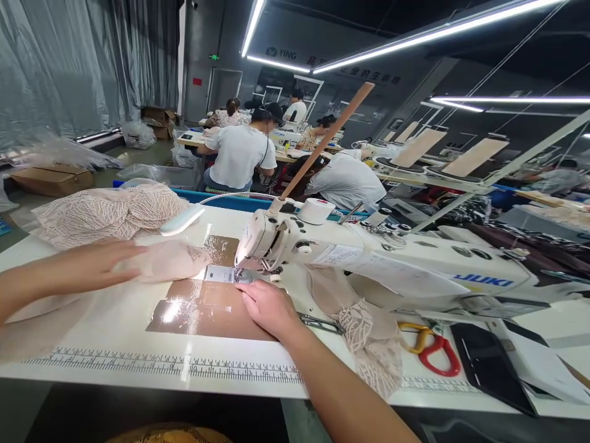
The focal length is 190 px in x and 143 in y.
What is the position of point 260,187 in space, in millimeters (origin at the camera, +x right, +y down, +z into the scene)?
(-383, -506, 2142)

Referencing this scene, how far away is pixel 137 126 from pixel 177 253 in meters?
3.10

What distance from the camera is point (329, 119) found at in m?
2.09

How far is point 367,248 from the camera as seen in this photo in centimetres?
31.1

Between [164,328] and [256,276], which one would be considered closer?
[164,328]

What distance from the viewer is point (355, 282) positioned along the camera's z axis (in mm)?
505

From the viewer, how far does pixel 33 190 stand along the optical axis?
905 millimetres

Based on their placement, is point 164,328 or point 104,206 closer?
point 164,328

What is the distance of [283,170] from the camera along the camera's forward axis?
186.4 centimetres

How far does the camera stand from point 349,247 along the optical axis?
300 millimetres

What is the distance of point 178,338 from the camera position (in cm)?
24.5

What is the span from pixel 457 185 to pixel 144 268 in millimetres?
794

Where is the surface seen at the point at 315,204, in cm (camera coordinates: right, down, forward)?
(2.4, -3.2, 29.3)

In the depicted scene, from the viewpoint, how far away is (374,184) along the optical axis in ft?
5.44

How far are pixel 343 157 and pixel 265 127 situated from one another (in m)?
0.67

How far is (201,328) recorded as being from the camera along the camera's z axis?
27.1cm

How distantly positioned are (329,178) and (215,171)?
82.2 cm

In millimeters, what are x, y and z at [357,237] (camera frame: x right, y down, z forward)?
(79, 29, 308)

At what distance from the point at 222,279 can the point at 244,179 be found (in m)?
0.94

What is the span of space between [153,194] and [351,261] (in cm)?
43.5
